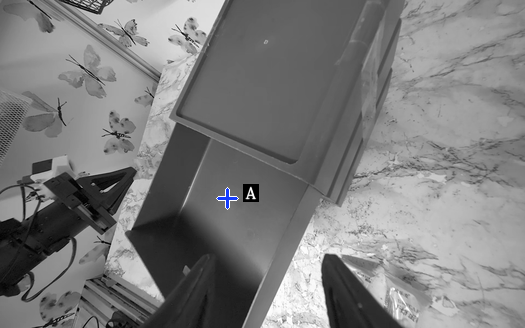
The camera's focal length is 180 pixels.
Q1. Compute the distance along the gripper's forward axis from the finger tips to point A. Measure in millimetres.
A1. ~130 millimeters

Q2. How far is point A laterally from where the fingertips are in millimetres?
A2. Left 48 millimeters

